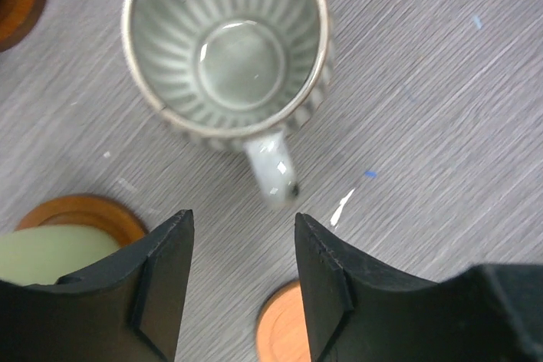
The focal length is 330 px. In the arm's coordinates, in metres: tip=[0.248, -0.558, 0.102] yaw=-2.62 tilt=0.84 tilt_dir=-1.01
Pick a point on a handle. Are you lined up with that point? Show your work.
Handle: pixel (265, 149)
Spot straight below the gripper: (249, 202)
Offset right in the picture: about 0.010 m
Offset up in the picture: about 0.032 m
Picture right, in the arm's axes = (cos(yaw), sin(yaw)) = (cos(-2.62), sin(-2.62)) = (-0.867, -0.498)
Picture up, in the arm's axes = (-sin(yaw), cos(yaw)) = (0.498, -0.867)
Move = offset right * picture right + offset up * picture up = 0.010 * (-0.867, -0.498) + 0.032 * (0.498, -0.867) = (0.007, -0.033) m
New position = tip + move = (0.248, -0.558) + (0.007, -0.033) = (0.255, -0.591) m
Length of the move = sqrt(0.007^2 + (-0.033)^2) = 0.034 m
Lined up (within 0.02 m)? 0.034 >= 0.02, so no
